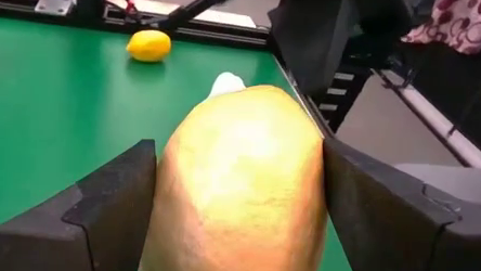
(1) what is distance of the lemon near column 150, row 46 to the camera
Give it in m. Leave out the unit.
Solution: 0.55
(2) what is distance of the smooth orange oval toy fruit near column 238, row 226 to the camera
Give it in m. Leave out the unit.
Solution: 0.09
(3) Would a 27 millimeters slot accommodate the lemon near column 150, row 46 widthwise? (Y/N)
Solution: N
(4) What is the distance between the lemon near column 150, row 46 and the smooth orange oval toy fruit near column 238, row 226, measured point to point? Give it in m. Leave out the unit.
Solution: 0.48
